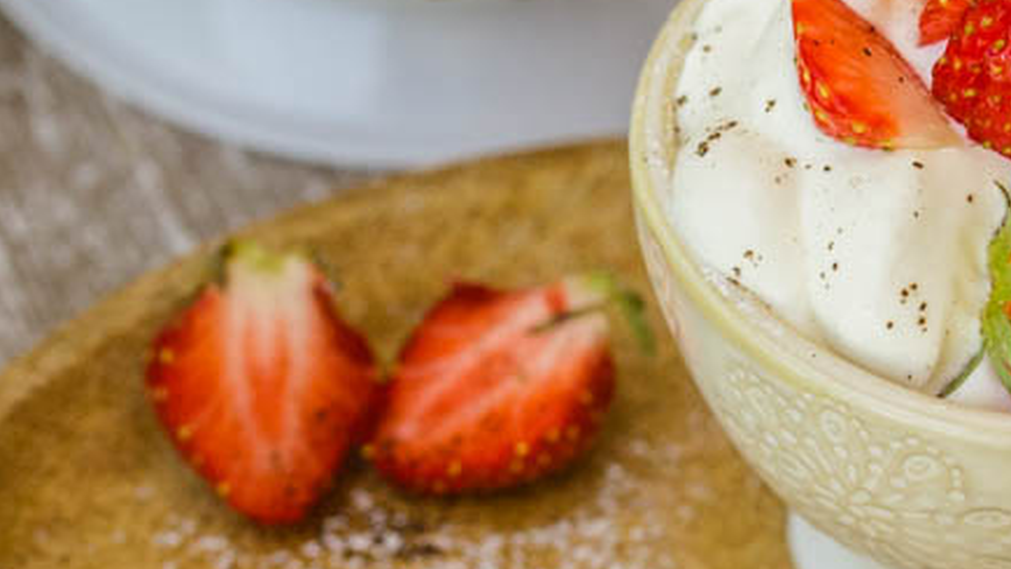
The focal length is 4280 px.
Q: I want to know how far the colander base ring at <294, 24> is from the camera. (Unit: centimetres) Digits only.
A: 61.5
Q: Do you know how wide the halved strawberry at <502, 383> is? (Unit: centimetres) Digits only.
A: 2.7
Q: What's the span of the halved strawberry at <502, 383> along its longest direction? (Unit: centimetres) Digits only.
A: 4.0
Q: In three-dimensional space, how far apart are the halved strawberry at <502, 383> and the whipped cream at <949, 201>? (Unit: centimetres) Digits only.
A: 8.6
